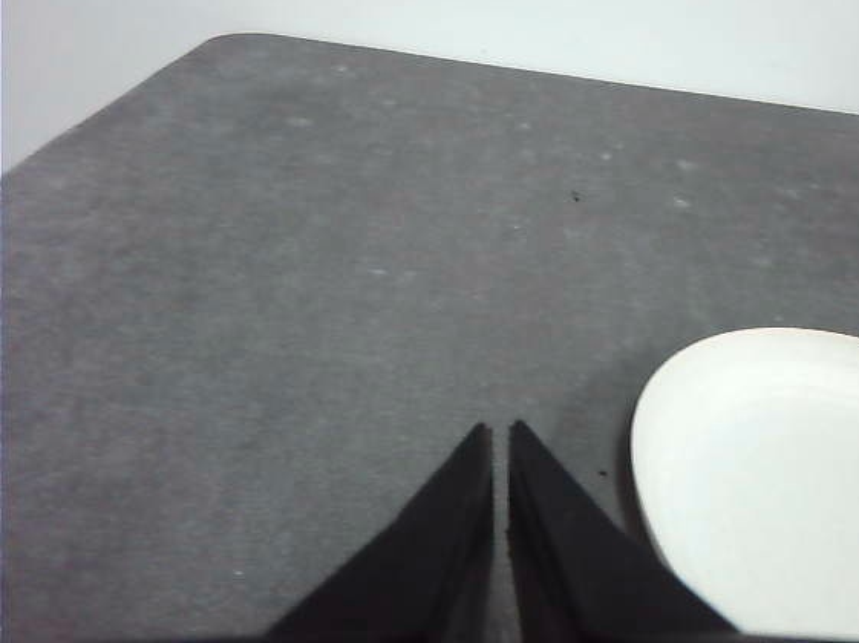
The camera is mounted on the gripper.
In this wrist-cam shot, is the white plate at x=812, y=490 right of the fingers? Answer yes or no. Yes
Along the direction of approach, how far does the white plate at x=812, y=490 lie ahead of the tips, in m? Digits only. 0.130
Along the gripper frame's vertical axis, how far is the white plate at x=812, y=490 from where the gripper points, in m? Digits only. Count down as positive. 0.110
